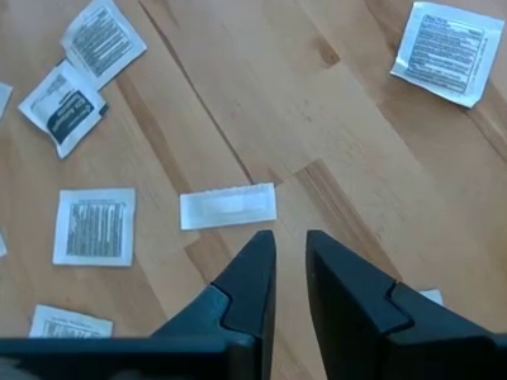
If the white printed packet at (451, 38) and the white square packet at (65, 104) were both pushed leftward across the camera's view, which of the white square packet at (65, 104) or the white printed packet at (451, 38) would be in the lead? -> the white square packet
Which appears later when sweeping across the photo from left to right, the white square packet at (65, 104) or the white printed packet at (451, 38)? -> the white printed packet
